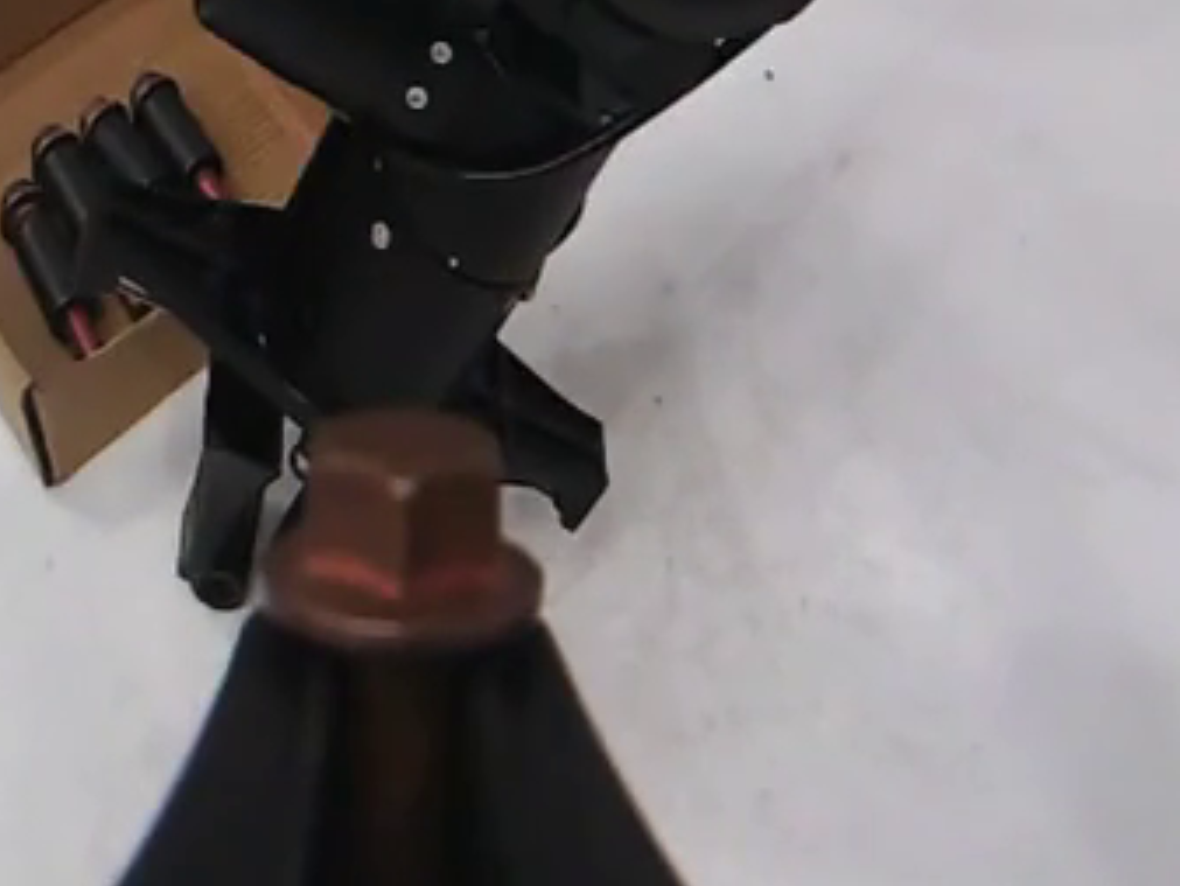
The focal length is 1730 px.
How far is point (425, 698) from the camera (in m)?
0.100
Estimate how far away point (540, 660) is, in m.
0.111
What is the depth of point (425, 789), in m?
0.101
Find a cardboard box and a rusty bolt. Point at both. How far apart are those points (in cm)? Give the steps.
Cardboard box: pixel (75, 5), depth ≈ 57.9 cm
Rusty bolt: pixel (400, 558), depth ≈ 9.9 cm
Offset in the image plane ≈ 14.1 cm
Depth offset = 57.9 - 9.9 = 48.0 cm
Straight-line distance = sqrt(offset in the image plane^2 + depth offset^2) = sqrt(14.1^2 + 48.0^2) = 50.0 cm
